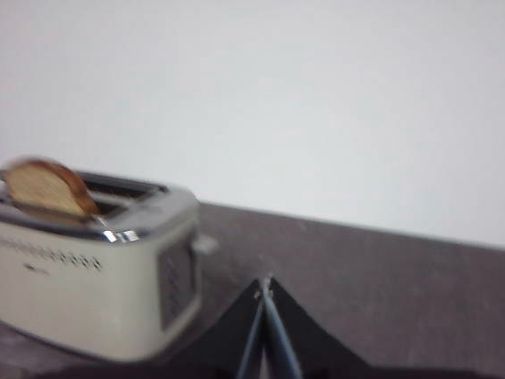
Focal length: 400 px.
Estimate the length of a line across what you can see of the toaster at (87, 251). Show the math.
True span ≈ 20.9 cm
Endpoints: (71, 349), (101, 175)
Span in the image = sqrt((101 - 71)^2 + (349 - 175)^2) = 177 px
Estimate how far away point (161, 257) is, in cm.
41.7
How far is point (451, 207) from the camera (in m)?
0.747
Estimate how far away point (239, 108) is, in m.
0.785
